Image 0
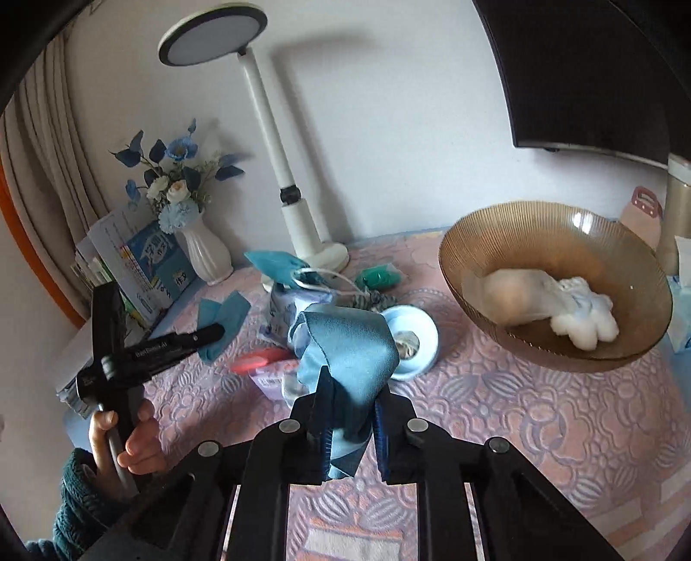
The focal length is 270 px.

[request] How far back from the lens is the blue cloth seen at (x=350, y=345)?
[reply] 0.10 m
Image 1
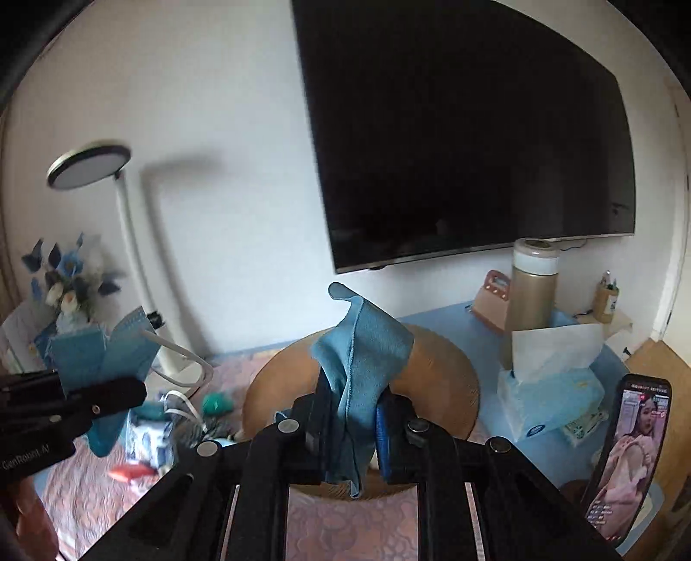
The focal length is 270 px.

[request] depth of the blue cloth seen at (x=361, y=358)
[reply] 0.11 m
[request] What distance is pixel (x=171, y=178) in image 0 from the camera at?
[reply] 0.42 m
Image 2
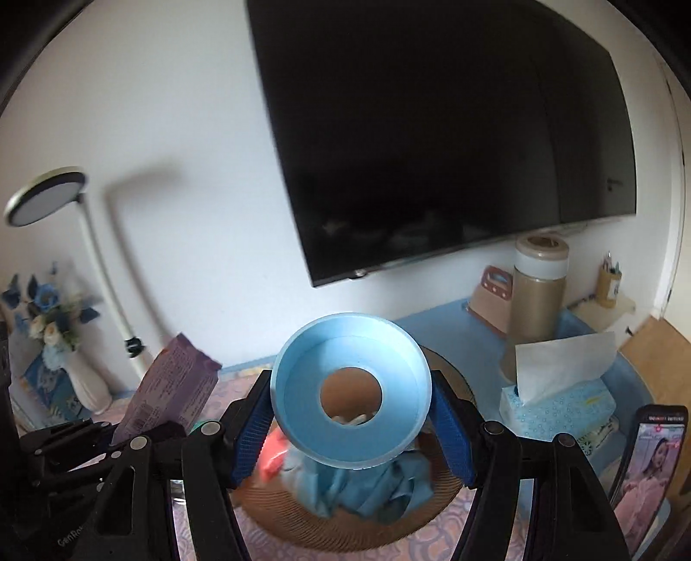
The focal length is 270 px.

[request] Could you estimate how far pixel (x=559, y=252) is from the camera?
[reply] 0.21 m
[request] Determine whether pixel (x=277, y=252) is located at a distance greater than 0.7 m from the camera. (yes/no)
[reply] No
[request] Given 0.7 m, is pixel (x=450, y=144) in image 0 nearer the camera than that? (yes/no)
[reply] Yes
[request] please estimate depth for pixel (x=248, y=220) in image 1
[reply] 0.43 m
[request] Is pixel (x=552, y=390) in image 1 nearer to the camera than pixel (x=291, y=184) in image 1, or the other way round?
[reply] Pixel (x=552, y=390) in image 1
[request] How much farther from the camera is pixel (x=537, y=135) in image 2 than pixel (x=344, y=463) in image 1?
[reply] 0.22 m
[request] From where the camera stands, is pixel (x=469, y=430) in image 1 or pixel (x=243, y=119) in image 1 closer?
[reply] Pixel (x=469, y=430) in image 1
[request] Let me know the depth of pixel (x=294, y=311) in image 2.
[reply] 0.47 m
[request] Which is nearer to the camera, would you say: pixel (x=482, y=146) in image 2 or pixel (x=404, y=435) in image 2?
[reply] Pixel (x=404, y=435) in image 2
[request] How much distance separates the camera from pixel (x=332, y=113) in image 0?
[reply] 0.36 m
